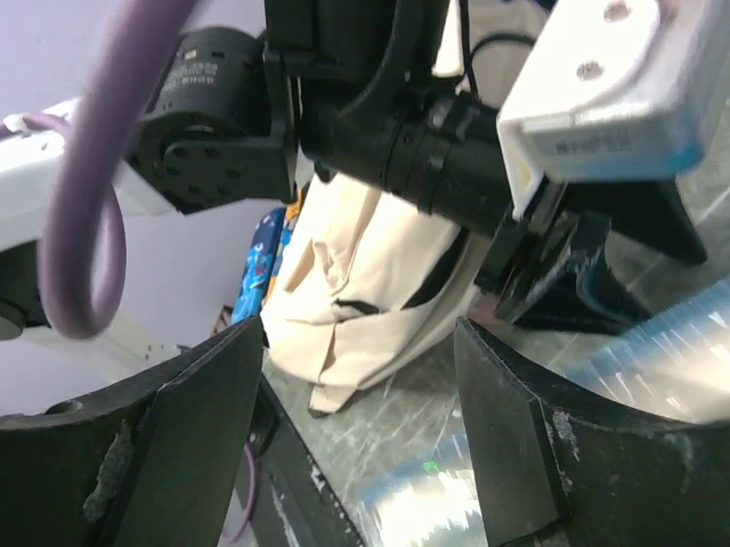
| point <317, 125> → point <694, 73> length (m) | 0.143 |
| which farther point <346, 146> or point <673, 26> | point <346, 146> |
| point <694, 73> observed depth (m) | 0.096 |
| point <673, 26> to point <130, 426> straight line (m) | 0.133 |
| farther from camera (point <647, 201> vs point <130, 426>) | point <647, 201> |
